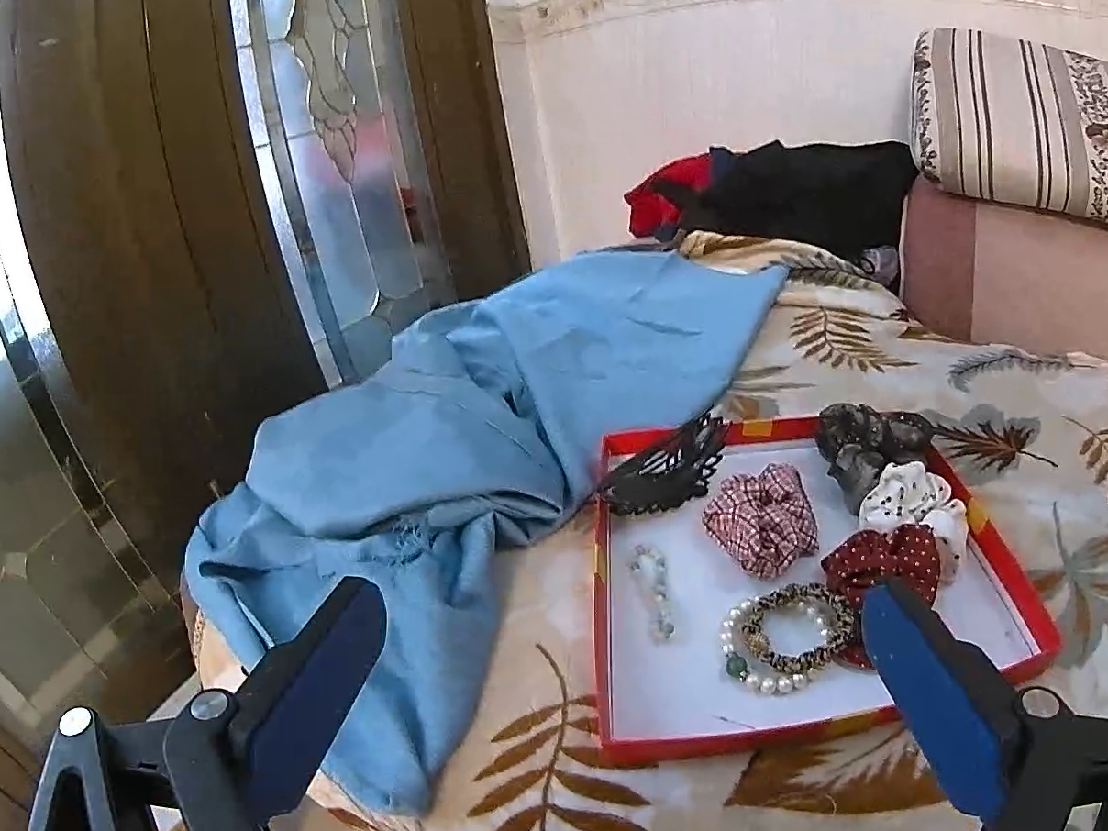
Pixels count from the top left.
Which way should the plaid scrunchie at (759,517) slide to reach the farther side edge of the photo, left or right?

left

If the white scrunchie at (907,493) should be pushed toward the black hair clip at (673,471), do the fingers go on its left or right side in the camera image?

right

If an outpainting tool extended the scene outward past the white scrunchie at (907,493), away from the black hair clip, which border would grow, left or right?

right

